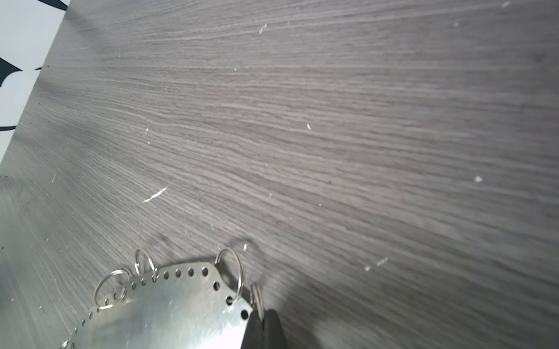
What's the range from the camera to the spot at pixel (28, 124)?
37.0 cm
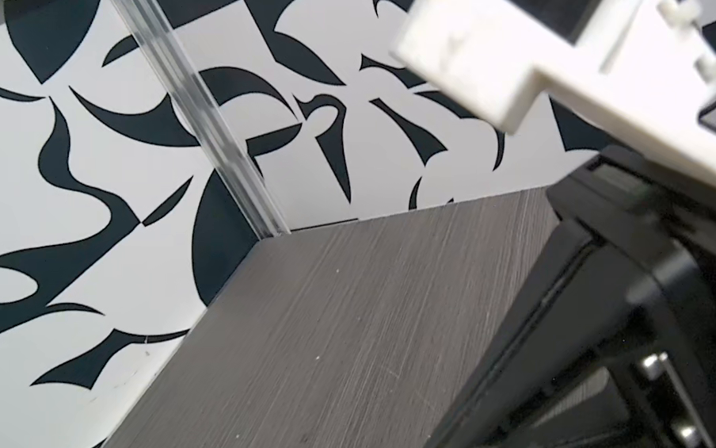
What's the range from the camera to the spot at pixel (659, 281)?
10.4 cm
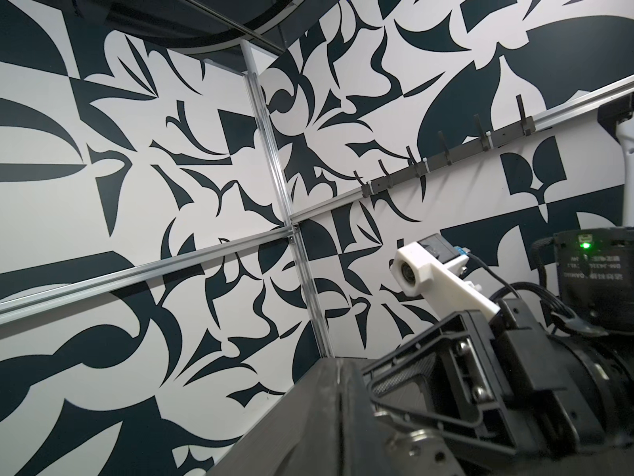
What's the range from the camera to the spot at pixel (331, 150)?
81.2 cm
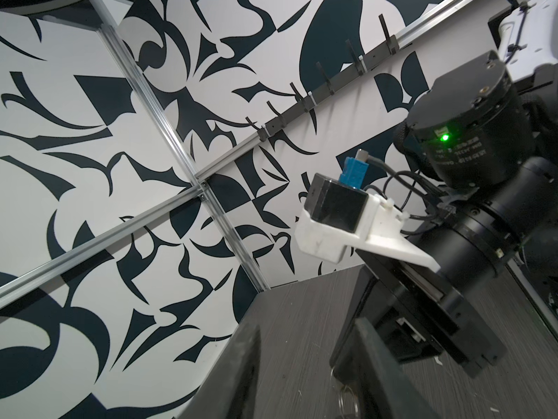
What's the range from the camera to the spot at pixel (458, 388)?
30.1 cm
